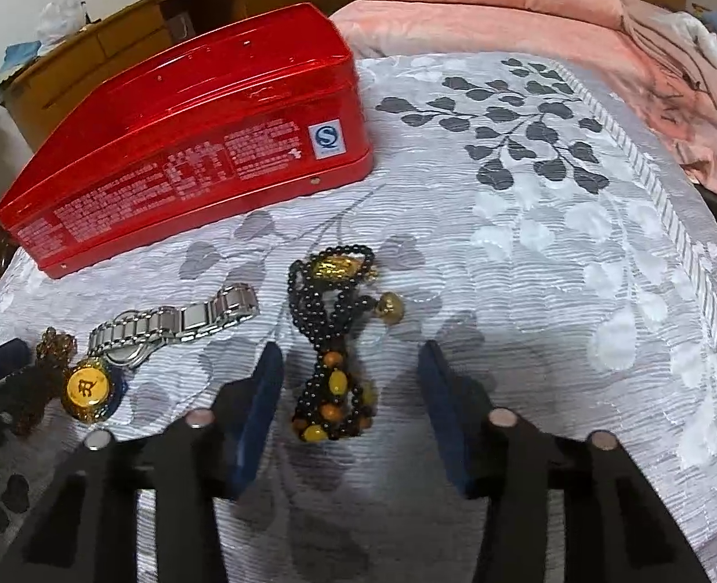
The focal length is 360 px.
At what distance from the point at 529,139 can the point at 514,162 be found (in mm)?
31

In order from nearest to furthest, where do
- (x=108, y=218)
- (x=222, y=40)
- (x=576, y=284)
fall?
1. (x=576, y=284)
2. (x=108, y=218)
3. (x=222, y=40)

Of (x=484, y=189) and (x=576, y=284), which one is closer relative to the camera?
(x=576, y=284)

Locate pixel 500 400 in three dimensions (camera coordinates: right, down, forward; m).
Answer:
(0.048, 0.038, 0.111)

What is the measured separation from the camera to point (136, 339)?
0.460 ft

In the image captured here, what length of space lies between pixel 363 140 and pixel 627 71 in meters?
0.614

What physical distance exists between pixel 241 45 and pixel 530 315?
34.6 centimetres

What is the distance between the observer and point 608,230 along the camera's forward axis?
0.463 feet

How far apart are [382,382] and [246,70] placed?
0.335 m

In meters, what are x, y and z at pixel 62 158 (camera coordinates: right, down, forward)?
(-0.250, -0.106, 0.207)

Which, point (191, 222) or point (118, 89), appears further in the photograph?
point (118, 89)

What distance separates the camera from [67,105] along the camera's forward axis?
904 mm

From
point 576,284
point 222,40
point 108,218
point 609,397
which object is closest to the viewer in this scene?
point 609,397

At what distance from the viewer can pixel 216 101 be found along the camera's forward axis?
0.430 feet

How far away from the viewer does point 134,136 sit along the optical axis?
0.131 metres

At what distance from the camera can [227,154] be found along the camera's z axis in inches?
6.04

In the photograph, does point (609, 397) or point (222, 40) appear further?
point (222, 40)

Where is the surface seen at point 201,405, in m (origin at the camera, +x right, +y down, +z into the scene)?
(-0.061, 0.046, 0.125)

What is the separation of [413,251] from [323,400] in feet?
0.250

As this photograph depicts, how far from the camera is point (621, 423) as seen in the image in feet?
0.314

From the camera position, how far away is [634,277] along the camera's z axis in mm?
125

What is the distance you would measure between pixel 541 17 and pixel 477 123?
0.648 metres

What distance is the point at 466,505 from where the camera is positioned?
0.308ft
